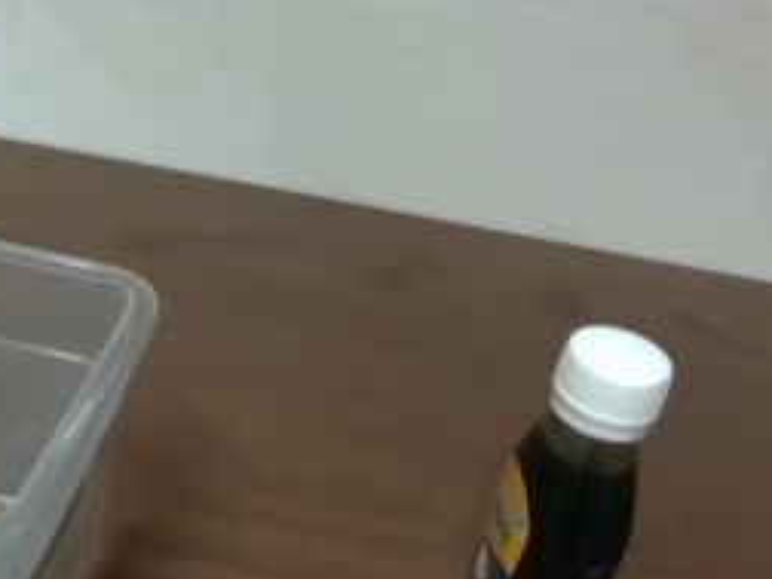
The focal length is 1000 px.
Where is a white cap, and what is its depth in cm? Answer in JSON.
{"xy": [614, 372], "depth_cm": 27.0}
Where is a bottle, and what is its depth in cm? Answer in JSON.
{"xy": [562, 513], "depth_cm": 28.7}
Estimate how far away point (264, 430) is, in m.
0.419
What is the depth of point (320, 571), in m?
0.351
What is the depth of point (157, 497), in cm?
37.5
